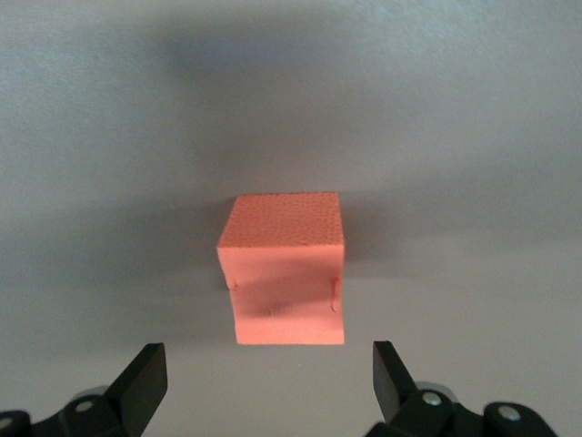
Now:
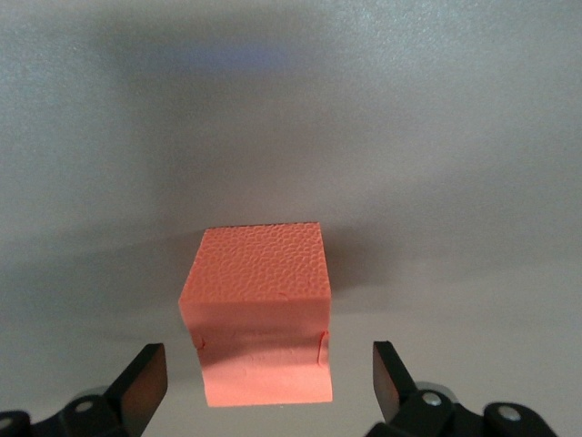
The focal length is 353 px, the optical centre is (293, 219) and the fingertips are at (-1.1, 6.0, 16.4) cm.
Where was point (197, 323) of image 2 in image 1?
[231, 266]
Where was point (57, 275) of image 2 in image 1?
[110, 234]
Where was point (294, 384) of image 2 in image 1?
[311, 326]
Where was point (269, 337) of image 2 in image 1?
[291, 282]
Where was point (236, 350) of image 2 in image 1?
[263, 293]
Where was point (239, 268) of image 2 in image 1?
[267, 224]
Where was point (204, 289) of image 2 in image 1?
[238, 239]
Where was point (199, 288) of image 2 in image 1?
[234, 238]
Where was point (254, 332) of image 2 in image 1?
[278, 277]
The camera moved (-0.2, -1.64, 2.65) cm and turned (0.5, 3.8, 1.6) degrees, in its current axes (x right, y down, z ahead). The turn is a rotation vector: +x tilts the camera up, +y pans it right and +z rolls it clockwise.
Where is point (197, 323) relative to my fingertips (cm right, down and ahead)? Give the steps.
Same point in image 1: (231, 266)
Lens distortion: small
Corrected for the turn = (231, 266) rotated by (-0.5, -3.8, -1.6) degrees = (208, 272)
Shift in y = 272 - 323 = -51 px
Pixels from centre = 272 - 219 = 53 px
Depth = (focal length · move down - pixels from centre · move ahead) / shift = (353 · (-1.64) - 53 · 2.65) / (-51) = (-578.92 - 140.45) / (-51) = -719.37 / (-51) = 14.1 cm
Right of the camera = (x - centre x) · depth / focal length = (197 - 293) · 14.1 / 353 = -3.8 cm
Down from the camera = (y - centre y) · depth / focal length = (323 - 219) · 14.1 / 353 = 4.2 cm
Offset = (right, down, depth) - fingertips = (-3.8, 4.2, 14.1) - (-1.1, 6.0, 16.4) = (-2.7, -1.8, -2.3) cm
Is that point where the fingertips would close? no
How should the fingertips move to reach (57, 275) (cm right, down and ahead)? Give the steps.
Same point in image 1: (110, 234)
Lens distortion: small
Corrected for the turn = (110, 234) rotated by (-0.5, -3.8, -1.6) degrees = (80, 243)
Shift in y = 243 - 275 = -32 px
Pixels from centre = 243 - 219 = 24 px
Depth = (focal length · move down - pixels from centre · move ahead) / shift = (353 · (-1.64) - 24 · 2.65) / (-32) = (-578.92 - 63.6) / (-32) = -642.52 / (-32) = 20.1 cm
Right of the camera ≈ -13.6 cm
Down from the camera ≈ 3.2 cm
Offset = (right, down, depth) - fingertips = (-13.6, 3.2, 20.1) - (-1.1, 6.0, 16.4) = (-12.5, -2.8, 3.7) cm
Is that point where the fingertips would close? no
